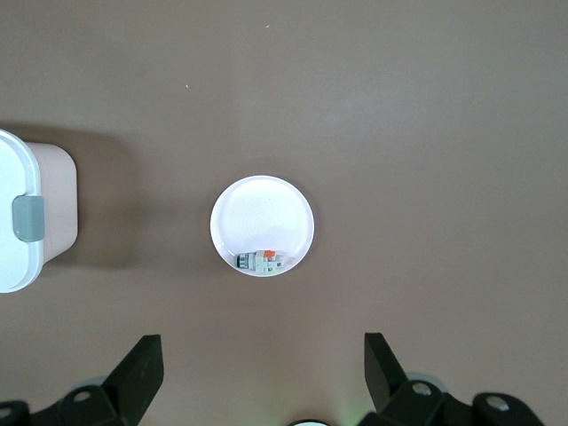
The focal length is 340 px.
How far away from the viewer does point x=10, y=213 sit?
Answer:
Close to 47.1 cm.
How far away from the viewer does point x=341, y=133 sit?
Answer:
Close to 59.3 cm.
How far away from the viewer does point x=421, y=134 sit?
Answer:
Close to 59.0 cm.
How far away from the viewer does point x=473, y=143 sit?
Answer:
Close to 59.0 cm.
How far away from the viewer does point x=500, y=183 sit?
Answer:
Close to 60.2 cm.
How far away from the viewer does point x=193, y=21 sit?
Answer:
Close to 56.4 cm.
